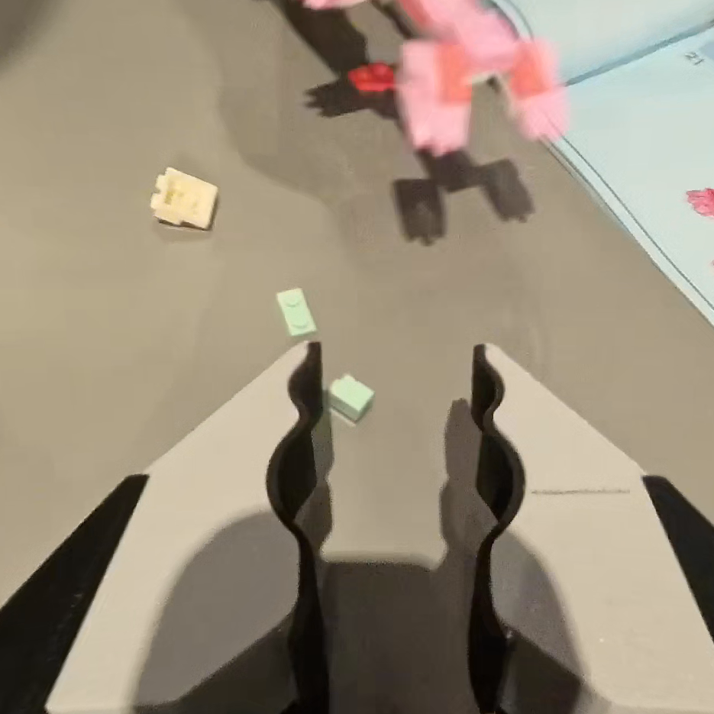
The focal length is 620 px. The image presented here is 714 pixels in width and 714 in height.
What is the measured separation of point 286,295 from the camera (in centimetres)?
19.9

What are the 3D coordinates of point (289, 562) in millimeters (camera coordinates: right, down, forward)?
(-9, 27, 79)

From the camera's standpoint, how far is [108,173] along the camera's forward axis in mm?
219

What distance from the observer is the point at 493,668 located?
0.069 m

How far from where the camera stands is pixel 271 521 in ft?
0.280

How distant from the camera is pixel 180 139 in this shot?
0.753 ft

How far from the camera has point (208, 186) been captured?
8.42 inches

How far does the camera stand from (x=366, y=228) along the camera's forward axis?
21.8 cm

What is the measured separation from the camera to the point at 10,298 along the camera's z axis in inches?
7.62

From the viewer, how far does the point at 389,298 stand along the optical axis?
206 millimetres
